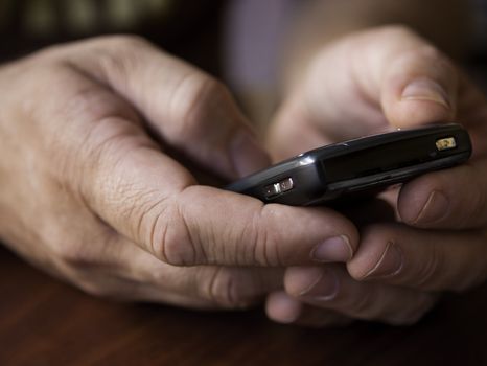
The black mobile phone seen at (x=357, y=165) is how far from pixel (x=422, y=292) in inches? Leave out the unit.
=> 4.1
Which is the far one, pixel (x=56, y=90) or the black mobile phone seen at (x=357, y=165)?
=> pixel (x=56, y=90)
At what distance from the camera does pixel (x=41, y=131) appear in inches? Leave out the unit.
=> 18.2
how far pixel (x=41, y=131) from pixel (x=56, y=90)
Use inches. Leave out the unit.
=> 0.7
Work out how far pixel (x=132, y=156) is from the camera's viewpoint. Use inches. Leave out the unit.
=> 16.7
